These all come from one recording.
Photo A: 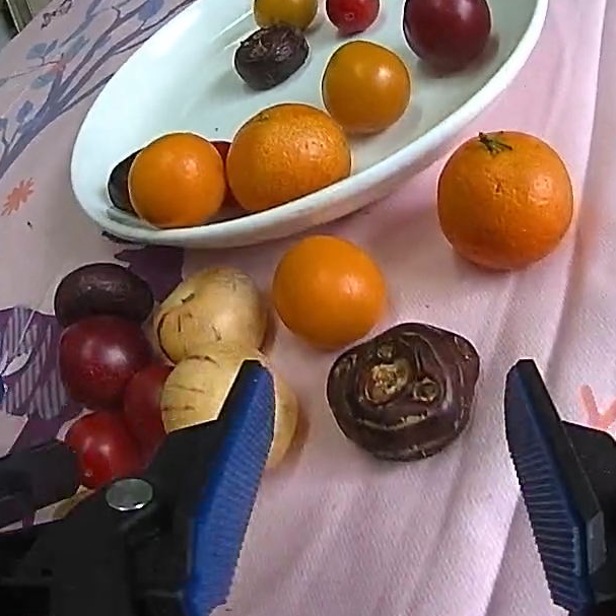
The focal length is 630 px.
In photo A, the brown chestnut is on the right.
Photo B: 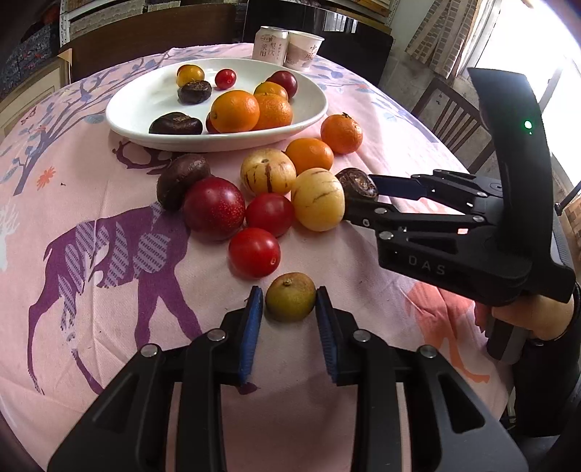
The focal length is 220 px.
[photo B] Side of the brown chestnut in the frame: left.
